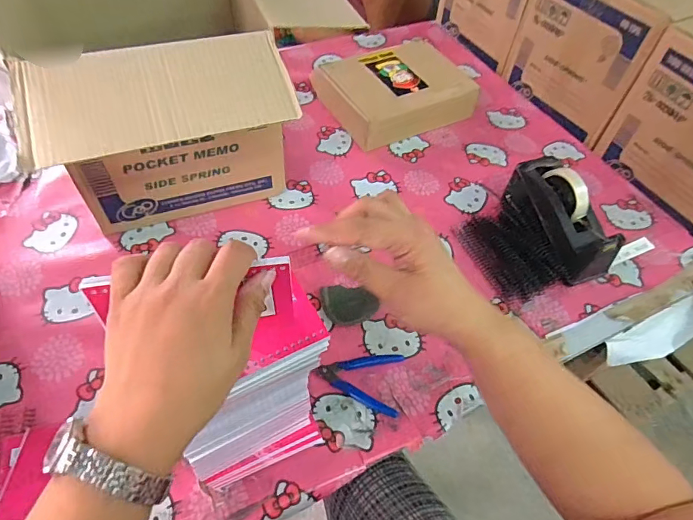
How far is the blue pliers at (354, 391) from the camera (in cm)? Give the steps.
Edges: (314, 370), (398, 416)
Physical size parallel to the image plane ≈ 12.7 cm
Apparent size = √((398 − 314)² + (416 − 370)²) = 96 px
Focal length ≈ 460 px
Distance = focal length × physical size / apparent size = 460 × 12.7 / 96 = 60.9 cm
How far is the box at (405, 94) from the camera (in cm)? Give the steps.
Edges: (330, 113), (462, 70)
Physical size parallel to the image plane ≈ 28.5 cm
Apparent size = √((462 − 330)² + (113 − 70)²) = 139 px
Distance = focal length × physical size / apparent size = 460 × 28.5 / 139 = 94.3 cm
